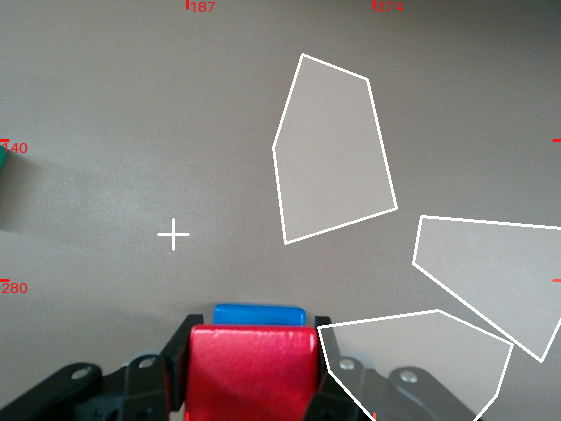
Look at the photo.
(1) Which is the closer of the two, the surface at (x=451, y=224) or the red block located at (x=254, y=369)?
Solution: the red block located at (x=254, y=369)
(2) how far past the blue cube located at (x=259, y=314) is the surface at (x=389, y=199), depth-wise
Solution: around 7 centimeters
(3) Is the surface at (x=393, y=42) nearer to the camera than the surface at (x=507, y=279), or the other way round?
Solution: the surface at (x=507, y=279)
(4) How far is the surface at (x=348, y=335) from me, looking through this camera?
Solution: around 23 centimeters
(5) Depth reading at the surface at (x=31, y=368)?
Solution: around 21 centimeters
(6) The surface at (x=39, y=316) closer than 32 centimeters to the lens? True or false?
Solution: true
